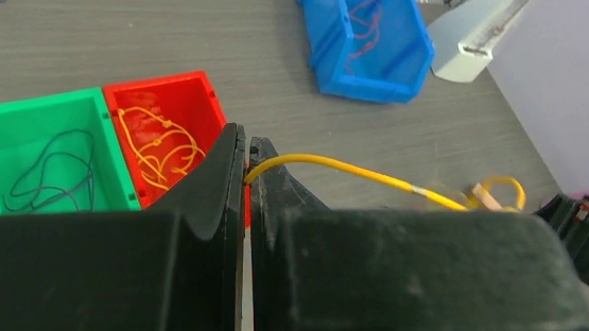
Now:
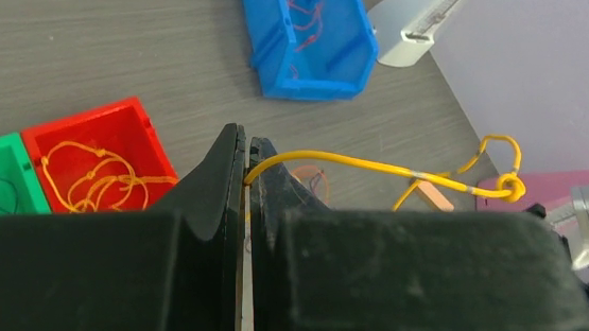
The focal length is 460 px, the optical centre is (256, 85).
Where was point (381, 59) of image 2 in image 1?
[437, 72]
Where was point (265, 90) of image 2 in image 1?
[322, 86]
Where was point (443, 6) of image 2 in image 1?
[501, 19]
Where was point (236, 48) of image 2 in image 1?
[295, 49]
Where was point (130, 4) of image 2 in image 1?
[200, 4]
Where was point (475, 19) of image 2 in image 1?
[537, 39]
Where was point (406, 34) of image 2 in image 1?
[464, 47]
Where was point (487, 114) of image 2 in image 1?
[551, 135]
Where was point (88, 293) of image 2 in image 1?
on the gripper
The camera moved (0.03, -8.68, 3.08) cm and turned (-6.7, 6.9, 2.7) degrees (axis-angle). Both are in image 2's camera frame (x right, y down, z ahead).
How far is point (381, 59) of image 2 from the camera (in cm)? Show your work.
Match in image 1: (437, 72)
Lens distortion: small
Corrected for the turn = (437, 72) rotated by (6.7, -6.9, -2.7) degrees = (375, 12)
Shift in y = 12 - 59 = -47 px
Pixels from centre = 12 - 85 = -73 px
Depth = (focal length * move down - pixels from centre * move ahead) / shift = (460 * (-8.68) - (-73) * 3.08) / (-47) = (-3992.8 - (-224.84)) / (-47) = -3767.96 / (-47) = 80.2 cm
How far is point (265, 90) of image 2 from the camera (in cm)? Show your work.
Match in image 1: (322, 86)
Lens distortion: small
Corrected for the turn = (322, 86) rotated by (6.7, -6.9, -2.7) degrees = (265, 30)
Shift in y = 30 - 90 = -60 px
Pixels from centre = 30 - 85 = -55 px
Depth = (focal length * move down - pixels from centre * move ahead) / shift = (460 * (-8.68) - (-55) * 3.08) / (-60) = (-3992.8 - (-169.4)) / (-60) = -3823.4 / (-60) = 63.7 cm
